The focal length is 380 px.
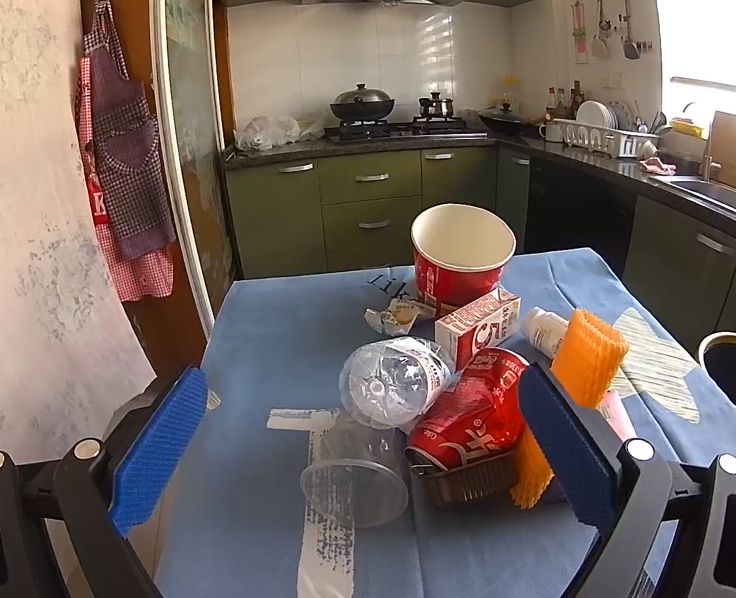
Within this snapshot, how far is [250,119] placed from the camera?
180.5 cm

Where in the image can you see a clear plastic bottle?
[391,383]

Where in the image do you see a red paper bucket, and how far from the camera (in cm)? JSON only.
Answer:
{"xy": [461, 252], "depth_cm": 45.7}

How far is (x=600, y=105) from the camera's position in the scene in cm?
129.2

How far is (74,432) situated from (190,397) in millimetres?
932

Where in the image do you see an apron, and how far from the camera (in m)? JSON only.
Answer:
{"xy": [124, 165], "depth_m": 0.850}

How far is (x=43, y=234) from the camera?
0.65m

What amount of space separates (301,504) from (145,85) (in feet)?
3.48

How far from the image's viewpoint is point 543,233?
1436 mm

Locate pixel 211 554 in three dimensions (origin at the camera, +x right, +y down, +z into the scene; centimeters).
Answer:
(-11.7, 20.1, 23.0)

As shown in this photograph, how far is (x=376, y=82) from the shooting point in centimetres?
185.0

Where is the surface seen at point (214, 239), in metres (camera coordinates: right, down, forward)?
(-0.565, -0.211, 1.313)

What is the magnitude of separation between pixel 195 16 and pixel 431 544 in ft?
5.37

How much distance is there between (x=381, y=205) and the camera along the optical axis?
1666 millimetres

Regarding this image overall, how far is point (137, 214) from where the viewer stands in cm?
92.2

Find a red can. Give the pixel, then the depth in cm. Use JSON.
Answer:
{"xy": [469, 417], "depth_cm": 25.0}

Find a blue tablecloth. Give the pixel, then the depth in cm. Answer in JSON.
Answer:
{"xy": [248, 569], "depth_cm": 22.2}

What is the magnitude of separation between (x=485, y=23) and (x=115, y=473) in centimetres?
251.9

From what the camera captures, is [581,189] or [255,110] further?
[255,110]

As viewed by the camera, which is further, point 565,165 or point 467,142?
point 467,142

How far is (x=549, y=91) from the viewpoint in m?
1.65

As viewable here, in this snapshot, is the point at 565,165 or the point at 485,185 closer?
the point at 565,165

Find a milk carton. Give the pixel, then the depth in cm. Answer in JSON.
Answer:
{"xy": [478, 330], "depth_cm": 36.2}
